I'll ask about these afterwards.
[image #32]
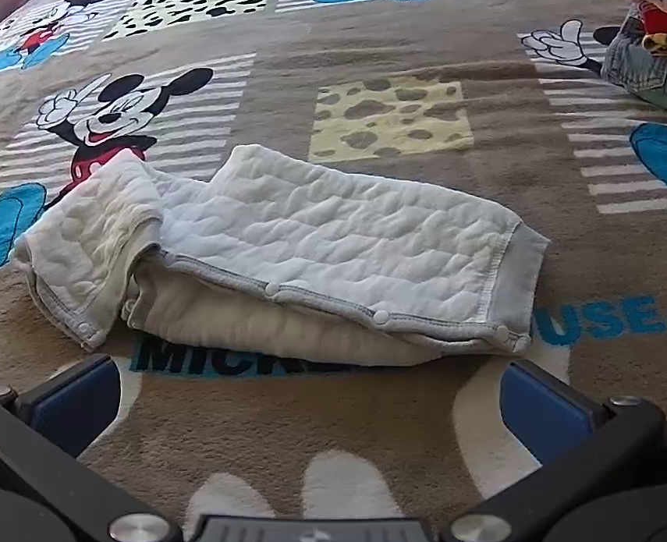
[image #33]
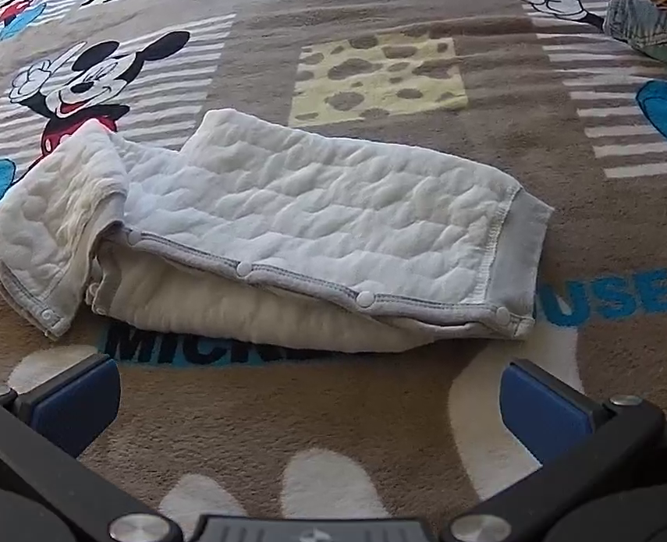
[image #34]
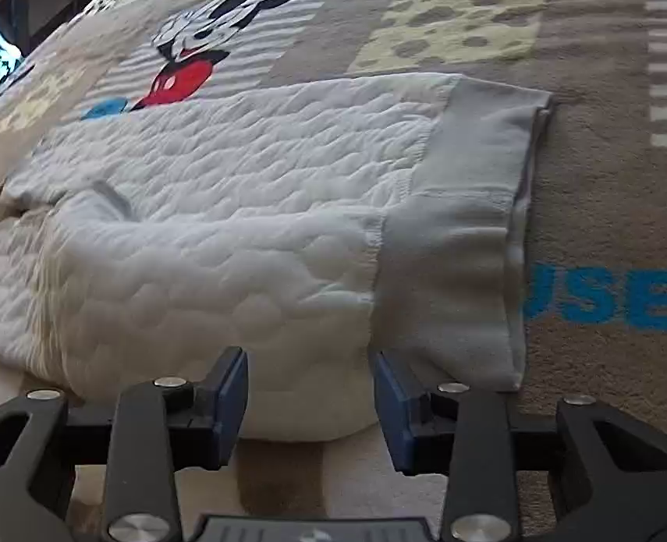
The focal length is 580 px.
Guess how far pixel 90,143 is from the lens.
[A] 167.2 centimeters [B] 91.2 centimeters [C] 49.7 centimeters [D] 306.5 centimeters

C

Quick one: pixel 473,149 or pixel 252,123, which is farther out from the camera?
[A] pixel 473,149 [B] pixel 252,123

B

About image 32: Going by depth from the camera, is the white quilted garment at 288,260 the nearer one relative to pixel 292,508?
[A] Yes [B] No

B

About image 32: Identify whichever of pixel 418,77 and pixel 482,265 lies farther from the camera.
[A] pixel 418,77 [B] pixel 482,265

A

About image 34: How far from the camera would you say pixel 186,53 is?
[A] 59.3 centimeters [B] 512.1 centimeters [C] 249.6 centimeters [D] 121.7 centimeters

A

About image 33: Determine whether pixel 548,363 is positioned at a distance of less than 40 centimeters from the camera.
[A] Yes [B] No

A

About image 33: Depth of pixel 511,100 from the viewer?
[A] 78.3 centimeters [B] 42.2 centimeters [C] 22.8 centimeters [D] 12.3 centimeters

B

